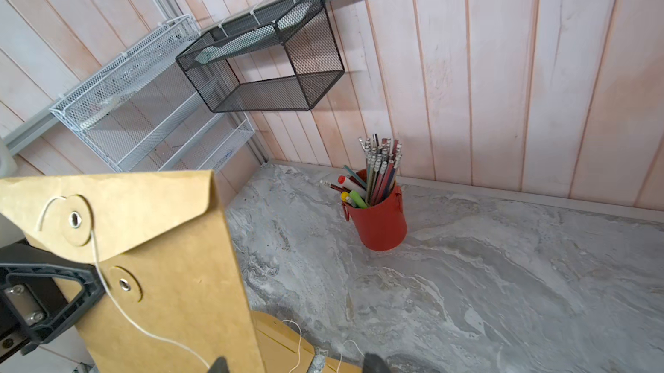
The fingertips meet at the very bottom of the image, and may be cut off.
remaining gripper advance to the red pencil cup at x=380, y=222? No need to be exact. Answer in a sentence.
The approach-axis offset between the TCP and the red pencil cup at x=380, y=222 is 37 centimeters.
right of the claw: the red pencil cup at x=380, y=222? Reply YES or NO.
YES.
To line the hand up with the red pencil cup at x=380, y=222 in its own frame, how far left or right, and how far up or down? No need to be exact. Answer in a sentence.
Aligning the claw with the red pencil cup at x=380, y=222 in the tool frame takes 14 centimeters right and 15 centimeters down.
